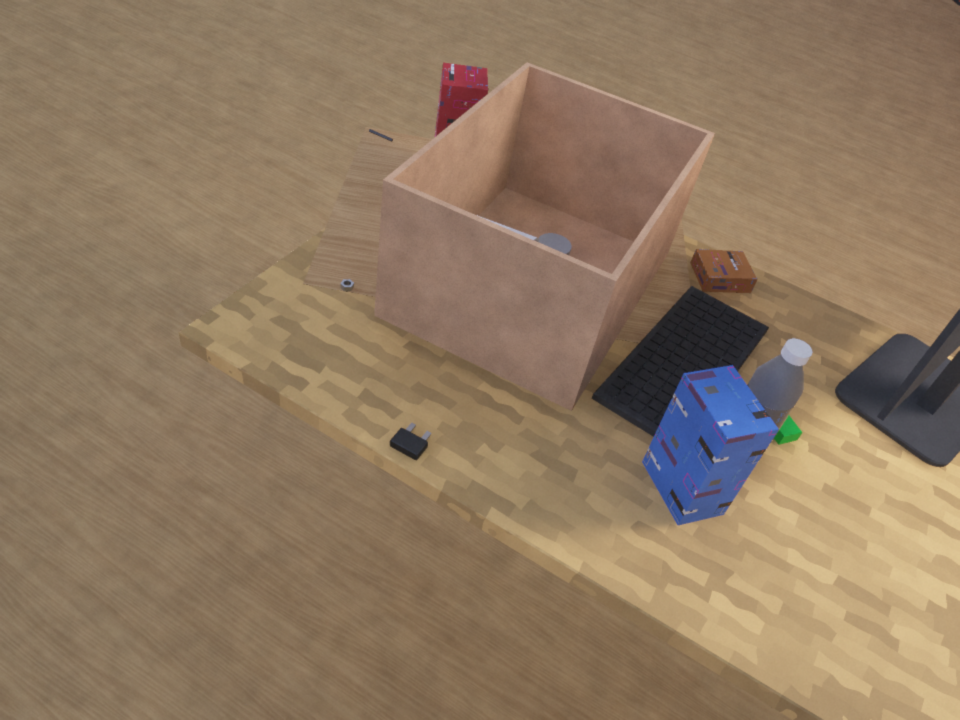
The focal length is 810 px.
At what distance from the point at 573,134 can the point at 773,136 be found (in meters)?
2.123

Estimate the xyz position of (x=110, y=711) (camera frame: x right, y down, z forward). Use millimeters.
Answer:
(-612, 582, 1340)

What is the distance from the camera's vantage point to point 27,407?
1.734 m

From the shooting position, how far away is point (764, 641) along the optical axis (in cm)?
85.2

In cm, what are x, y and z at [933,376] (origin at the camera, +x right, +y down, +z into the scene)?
(65.8, 2.4, 117.2)

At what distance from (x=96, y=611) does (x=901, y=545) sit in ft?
4.290

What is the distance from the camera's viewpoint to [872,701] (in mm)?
822

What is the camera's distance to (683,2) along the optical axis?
12.727ft

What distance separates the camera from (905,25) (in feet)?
13.415

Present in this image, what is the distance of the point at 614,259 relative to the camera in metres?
1.269

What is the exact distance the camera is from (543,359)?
3.302 ft

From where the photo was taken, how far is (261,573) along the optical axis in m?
1.547

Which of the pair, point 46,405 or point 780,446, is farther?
point 46,405

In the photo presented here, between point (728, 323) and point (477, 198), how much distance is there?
0.424 meters

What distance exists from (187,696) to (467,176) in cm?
98.5

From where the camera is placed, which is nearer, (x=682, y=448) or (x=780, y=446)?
(x=682, y=448)

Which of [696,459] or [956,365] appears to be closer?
[696,459]
